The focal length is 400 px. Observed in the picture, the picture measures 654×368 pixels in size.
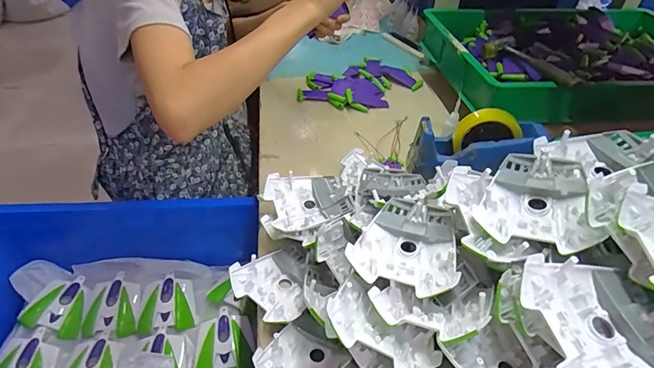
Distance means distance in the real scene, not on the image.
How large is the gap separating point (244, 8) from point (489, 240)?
2.204ft

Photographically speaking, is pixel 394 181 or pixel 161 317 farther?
pixel 161 317

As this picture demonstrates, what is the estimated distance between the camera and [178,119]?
16.96 inches

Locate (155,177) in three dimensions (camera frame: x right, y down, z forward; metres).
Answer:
(-0.310, -0.011, 0.718)

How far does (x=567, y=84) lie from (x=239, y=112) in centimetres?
76.4

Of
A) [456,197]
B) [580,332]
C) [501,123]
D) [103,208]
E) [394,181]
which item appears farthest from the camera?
[103,208]

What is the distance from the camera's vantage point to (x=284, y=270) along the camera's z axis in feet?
1.643

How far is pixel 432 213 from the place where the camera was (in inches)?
16.55

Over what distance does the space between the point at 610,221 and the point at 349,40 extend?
882mm

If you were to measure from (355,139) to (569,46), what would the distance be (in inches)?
19.53

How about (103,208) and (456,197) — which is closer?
(456,197)

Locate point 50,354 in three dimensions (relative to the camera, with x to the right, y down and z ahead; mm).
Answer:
(-437, 269, 626)

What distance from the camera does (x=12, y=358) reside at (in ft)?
1.948

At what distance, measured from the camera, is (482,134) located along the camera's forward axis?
1.985ft

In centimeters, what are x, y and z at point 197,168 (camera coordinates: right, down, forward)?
(-24.7, -3.0, 75.6)

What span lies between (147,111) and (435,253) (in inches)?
21.13

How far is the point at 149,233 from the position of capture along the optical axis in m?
0.703

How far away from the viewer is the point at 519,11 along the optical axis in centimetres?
90.3

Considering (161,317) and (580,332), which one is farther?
(161,317)

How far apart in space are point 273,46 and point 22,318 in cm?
60.8

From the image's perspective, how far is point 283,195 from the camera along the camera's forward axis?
1.788 ft

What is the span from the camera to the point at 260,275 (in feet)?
1.598

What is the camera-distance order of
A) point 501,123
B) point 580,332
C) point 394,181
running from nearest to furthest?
point 580,332, point 394,181, point 501,123
